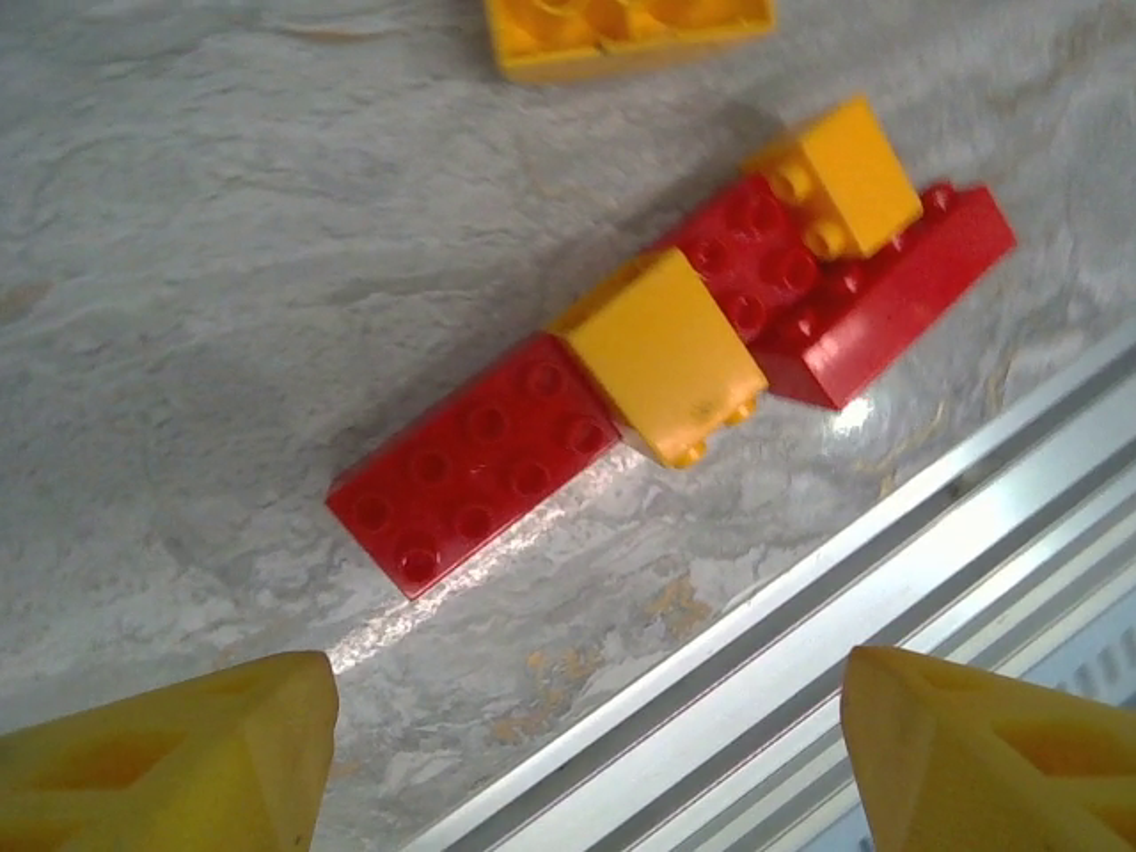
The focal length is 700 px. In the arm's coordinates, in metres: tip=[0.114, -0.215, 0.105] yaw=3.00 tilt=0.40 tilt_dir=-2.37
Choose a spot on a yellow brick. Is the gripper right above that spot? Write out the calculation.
Yellow brick: at (545, 39)
Going straight down, the gripper lands at: (507, 536)
Offset right in the image ≈ 0.009 m
Offset up in the image ≈ 0.109 m
Image right, in the arm's axes = (cos(yaw), sin(yaw)) = (cos(3.00), sin(3.00)) = (-0.990, 0.141)
Image up, in the arm's axes = (-sin(yaw), cos(yaw)) = (-0.141, -0.990)
Move = offset right × image right + offset up × image up = 0.009 × (-0.990, 0.141) + 0.109 × (-0.141, -0.990) = (-0.024, -0.107) m
New position = tip + move = (0.114, -0.215) + (-0.024, -0.107) = (0.090, -0.322) m
Length of the move = √((-0.024)² + (-0.107)²) = 0.110 m
Lined up (within 0.02 m)? 0.110 ≥ 0.02, so no
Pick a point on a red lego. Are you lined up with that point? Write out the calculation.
Red lego: at (515, 433)
Going straight down, the gripper lands at: (507, 536)
Offset right in the image ≈ 0.002 m
Offset up in the image ≈ 0.024 m
Image right, in the arm's axes = (cos(yaw), sin(yaw)) = (cos(3.00), sin(3.00)) = (-0.990, 0.141)
Image up, in the arm's axes = (-sin(yaw), cos(yaw)) = (-0.141, -0.990)
Move = offset right × image right + offset up × image up = 0.002 × (-0.990, 0.141) + 0.024 × (-0.141, -0.990) = (-0.005, -0.023) m
New position = tip + move = (0.114, -0.215) + (-0.005, -0.023) = (0.109, -0.238) m
Length of the move = √((-0.005)² + (-0.023)²) = 0.024 m
Lined up (within 0.02 m)? 0.024 ≥ 0.02, so no
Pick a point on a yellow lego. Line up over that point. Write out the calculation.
Yellow lego: at (648, 332)
Going straight down, the gripper lands at: (507, 536)
Offset right in the image ≈ 0.030 m
Offset up in the image ≈ 0.048 m
Image right, in the arm's axes = (cos(yaw), sin(yaw)) = (cos(3.00), sin(3.00)) = (-0.990, 0.141)
Image up, in the arm's axes = (-sin(yaw), cos(yaw)) = (-0.141, -0.990)
Move = offset right × image right + offset up × image up = 0.030 × (-0.990, 0.141) + 0.048 × (-0.141, -0.990) = (-0.036, -0.043) m
New position = tip + move = (0.114, -0.215) + (-0.036, -0.043) = (0.078, -0.258) m
Length of the move = √((-0.036)² + (-0.043)²) = 0.056 m
Lined up before the move (within 0.02 m)? 0.056 ≥ 0.02, so no
